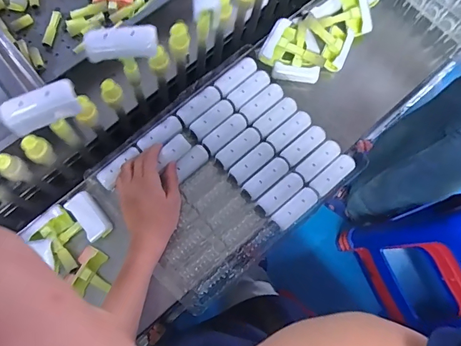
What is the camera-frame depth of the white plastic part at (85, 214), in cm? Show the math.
Edges: (74, 195), (104, 237)
Real span across the line of sight ~ 7.9 cm
Apparent span = sqrt((104 - 74)**2 + (237 - 195)**2) = 52 px
Focal length ~ 390 px
Depth = focal length * real span / apparent span = 390 * 7.9 / 52 = 59.2 cm
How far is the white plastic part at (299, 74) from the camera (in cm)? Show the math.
Edges: (272, 70), (319, 75)
Real span across the line of sight ~ 8.3 cm
Apparent span = sqrt((319 - 272)**2 + (75 - 70)**2) = 47 px
Depth = focal length * real span / apparent span = 390 * 8.3 / 47 = 68.9 cm
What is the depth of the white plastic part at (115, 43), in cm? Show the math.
Edges: (83, 46), (158, 39)
Real span across the line of sight ~ 8.1 cm
Apparent span = sqrt((158 - 83)**2 + (46 - 39)**2) = 75 px
Depth = focal length * real span / apparent span = 390 * 8.1 / 75 = 42.1 cm
